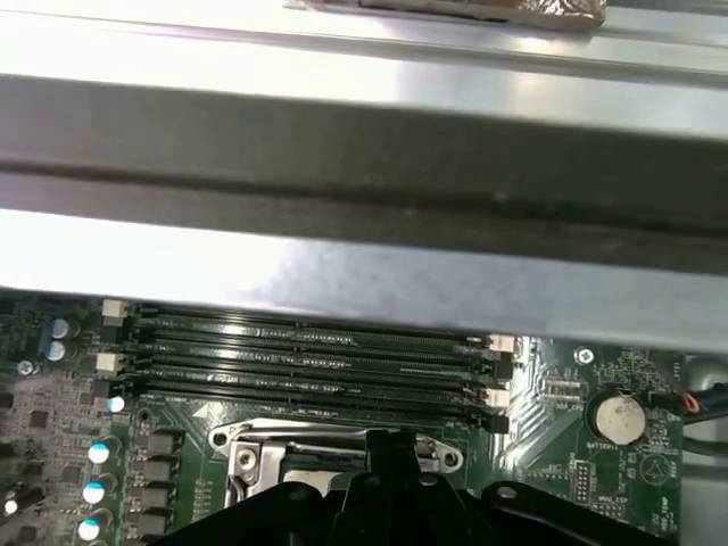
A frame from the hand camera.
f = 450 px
the spot at pixel [281, 399] depth value (mm)	183
distance the spot at pixel [147, 529] to the spot at pixel [697, 484] (mm)	233
point-to-point distance the spot at pixel [721, 419]–the spot at pixel [281, 399] (mm)	197
the spot at pixel [584, 478] depth (mm)	183
